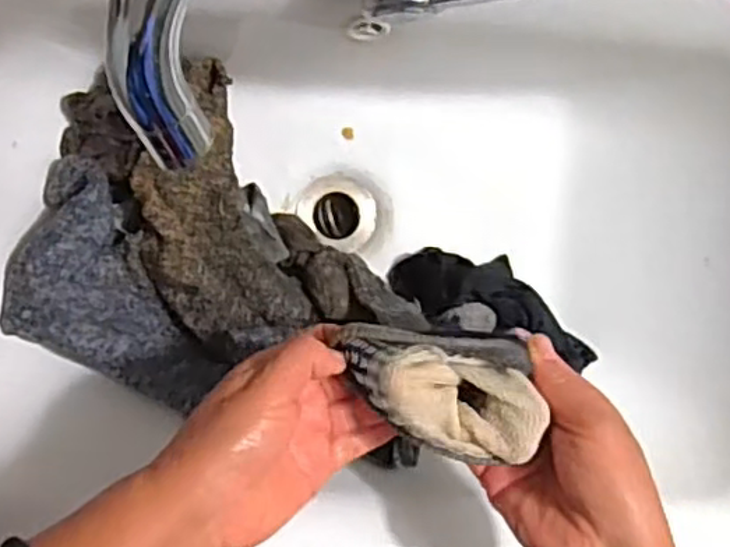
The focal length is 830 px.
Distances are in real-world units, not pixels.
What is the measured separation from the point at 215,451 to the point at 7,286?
9.31 inches

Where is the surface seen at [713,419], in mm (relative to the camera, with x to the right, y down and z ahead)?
(222, 91, 568)

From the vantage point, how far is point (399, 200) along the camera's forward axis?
61.7cm

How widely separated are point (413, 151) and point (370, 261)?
87 millimetres

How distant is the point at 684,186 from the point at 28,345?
0.448 meters

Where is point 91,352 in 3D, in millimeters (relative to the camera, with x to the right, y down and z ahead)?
(-177, 50, 529)

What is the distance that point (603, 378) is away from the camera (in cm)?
60.7

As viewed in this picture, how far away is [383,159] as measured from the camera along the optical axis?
60.9 cm

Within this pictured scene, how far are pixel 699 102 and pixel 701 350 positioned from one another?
0.163 metres

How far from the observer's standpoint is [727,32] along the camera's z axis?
0.508 meters

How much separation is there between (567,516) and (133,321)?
29.0 cm

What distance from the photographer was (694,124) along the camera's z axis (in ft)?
1.860

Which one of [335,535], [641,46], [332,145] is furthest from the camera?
[332,145]

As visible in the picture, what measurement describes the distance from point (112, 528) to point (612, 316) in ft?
1.286

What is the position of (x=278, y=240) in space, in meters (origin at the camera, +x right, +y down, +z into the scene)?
(-0.059, -0.023, 0.555)

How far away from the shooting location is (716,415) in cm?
56.6

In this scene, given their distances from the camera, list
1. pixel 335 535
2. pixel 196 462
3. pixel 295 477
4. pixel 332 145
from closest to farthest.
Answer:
pixel 196 462 → pixel 295 477 → pixel 335 535 → pixel 332 145

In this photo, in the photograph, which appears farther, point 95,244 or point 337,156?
point 337,156

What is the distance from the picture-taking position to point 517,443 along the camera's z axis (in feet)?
1.317

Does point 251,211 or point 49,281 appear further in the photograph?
point 251,211

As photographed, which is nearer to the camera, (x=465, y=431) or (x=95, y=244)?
(x=465, y=431)

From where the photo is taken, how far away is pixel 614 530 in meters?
0.381

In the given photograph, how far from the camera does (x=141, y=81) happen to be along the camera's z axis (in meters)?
0.256
